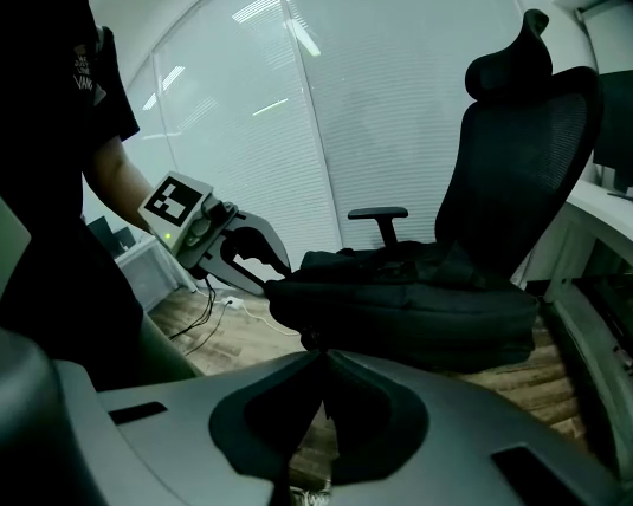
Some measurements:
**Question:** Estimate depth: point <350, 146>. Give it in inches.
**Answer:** 32.0 inches.

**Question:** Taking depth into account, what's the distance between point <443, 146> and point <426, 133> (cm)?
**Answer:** 10.0 centimeters.

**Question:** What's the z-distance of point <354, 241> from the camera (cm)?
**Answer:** 105.8 centimeters.

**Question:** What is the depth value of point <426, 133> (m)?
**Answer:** 0.661 meters.

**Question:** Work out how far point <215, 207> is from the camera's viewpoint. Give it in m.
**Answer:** 0.213 meters.

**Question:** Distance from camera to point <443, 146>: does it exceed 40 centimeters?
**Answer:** Yes.

